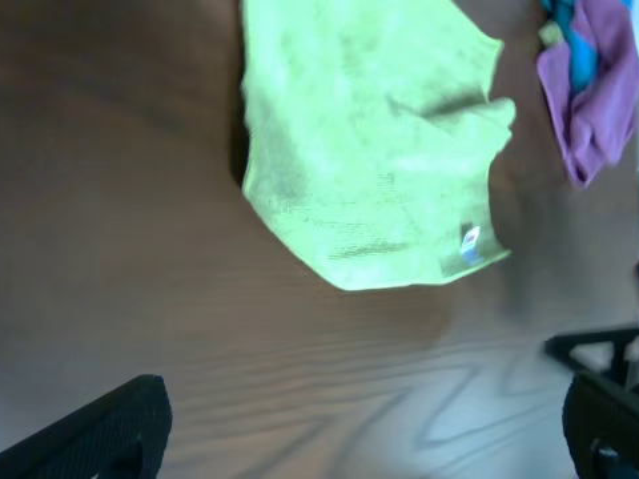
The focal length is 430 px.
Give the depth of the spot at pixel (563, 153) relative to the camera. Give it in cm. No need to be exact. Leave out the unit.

56

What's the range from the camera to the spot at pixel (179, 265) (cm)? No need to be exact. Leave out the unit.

24

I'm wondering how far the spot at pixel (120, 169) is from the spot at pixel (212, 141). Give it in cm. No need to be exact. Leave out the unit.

5

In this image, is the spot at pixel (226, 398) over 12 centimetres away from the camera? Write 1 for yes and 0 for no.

1

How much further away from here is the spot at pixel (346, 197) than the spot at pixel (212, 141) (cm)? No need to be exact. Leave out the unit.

5

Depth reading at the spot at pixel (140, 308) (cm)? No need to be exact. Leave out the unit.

23

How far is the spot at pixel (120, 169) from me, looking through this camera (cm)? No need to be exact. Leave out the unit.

22

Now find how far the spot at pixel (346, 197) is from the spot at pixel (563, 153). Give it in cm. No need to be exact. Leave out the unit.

42

